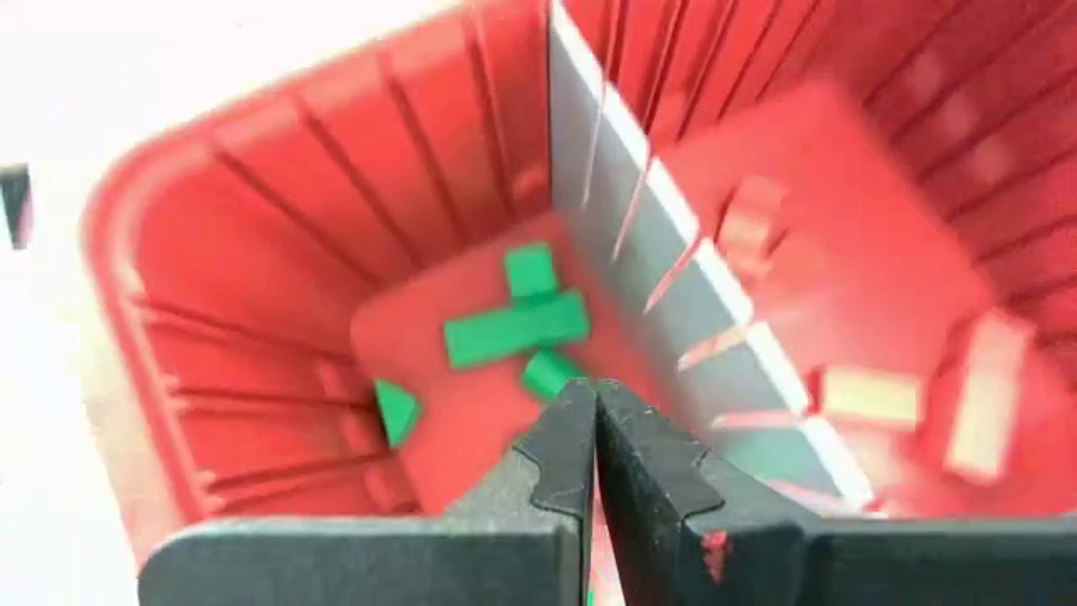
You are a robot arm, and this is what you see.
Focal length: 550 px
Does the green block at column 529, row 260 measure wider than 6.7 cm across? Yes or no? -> No.
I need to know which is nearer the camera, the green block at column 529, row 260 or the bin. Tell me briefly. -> I'd say the bin.
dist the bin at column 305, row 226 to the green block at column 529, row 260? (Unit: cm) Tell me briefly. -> 14.0 cm or so.
